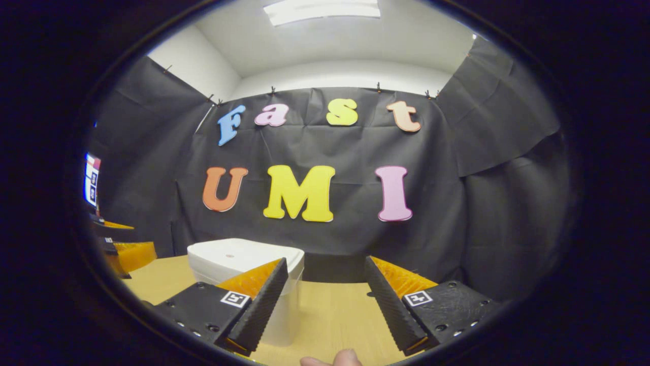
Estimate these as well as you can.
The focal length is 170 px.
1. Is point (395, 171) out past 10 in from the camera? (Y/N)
Y
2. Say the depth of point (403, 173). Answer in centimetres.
72.9 cm
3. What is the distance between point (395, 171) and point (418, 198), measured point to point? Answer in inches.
7.4 in
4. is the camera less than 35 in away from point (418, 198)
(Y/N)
Y
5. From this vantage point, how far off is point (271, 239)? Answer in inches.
28.6 in
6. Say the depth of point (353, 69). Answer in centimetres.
131.2 cm
